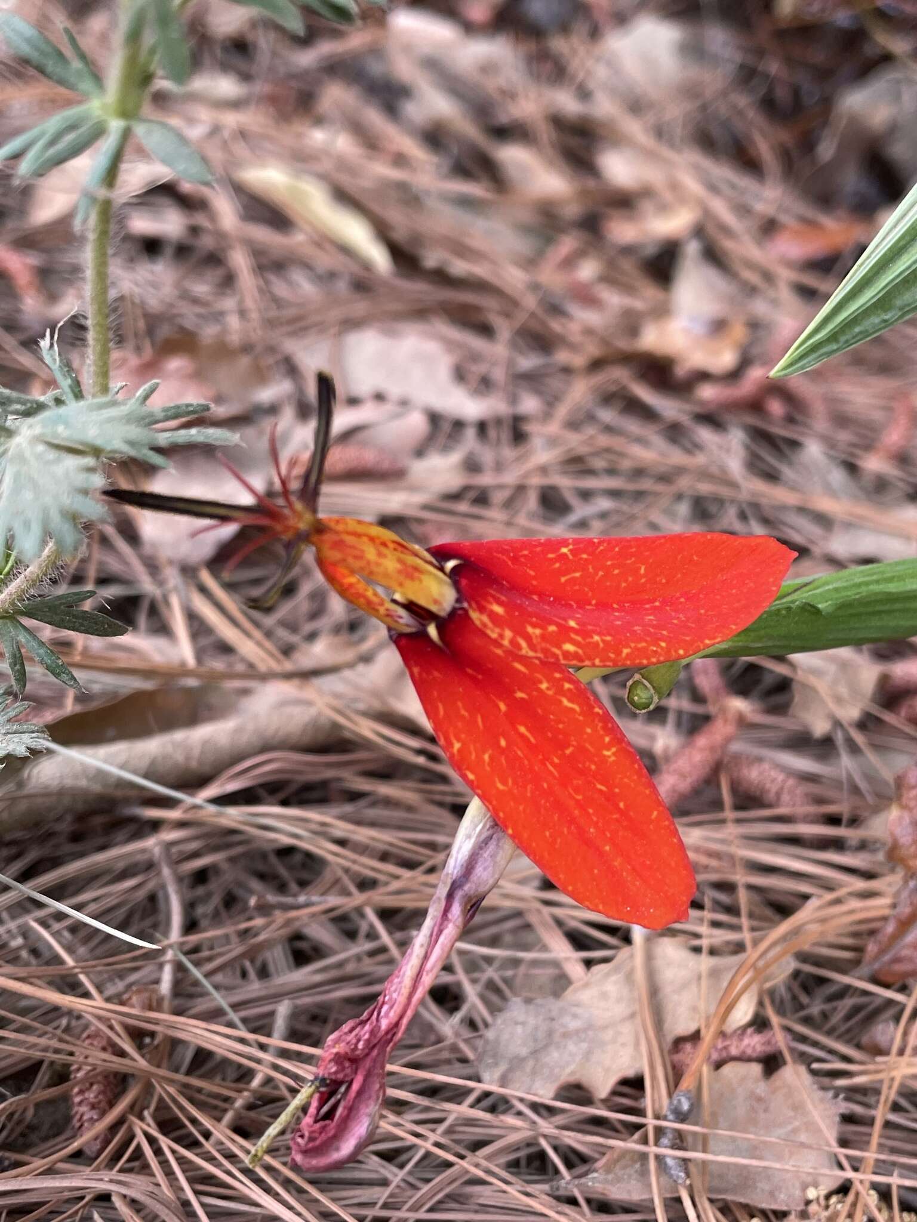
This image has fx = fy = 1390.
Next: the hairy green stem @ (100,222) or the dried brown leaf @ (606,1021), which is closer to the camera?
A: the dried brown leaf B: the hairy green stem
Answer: B
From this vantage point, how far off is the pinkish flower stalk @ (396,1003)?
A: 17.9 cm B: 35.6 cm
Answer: A
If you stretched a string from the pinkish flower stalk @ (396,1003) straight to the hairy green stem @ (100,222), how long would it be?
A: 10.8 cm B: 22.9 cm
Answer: A
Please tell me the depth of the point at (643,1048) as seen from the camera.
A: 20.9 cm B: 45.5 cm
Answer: A
